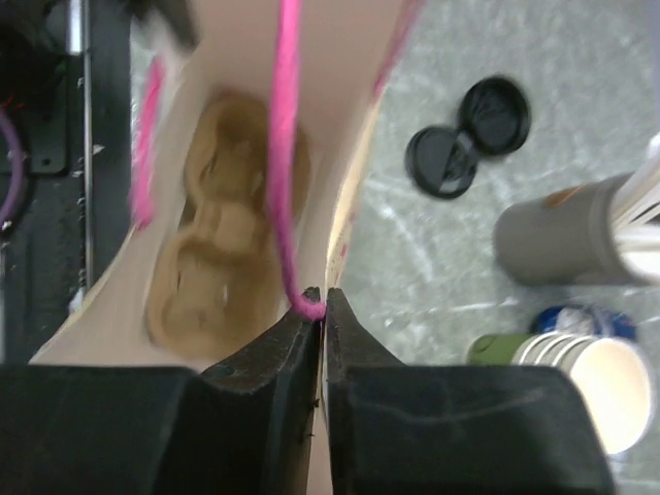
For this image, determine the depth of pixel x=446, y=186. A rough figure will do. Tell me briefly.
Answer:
It's roughly 46 centimetres from the lens.
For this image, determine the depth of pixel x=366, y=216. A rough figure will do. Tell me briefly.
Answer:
It's roughly 45 centimetres from the lens.
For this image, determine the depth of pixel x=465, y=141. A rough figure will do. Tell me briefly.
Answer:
It's roughly 47 centimetres from the lens.
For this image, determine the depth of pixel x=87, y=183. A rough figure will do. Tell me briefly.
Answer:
It's roughly 37 centimetres from the lens.
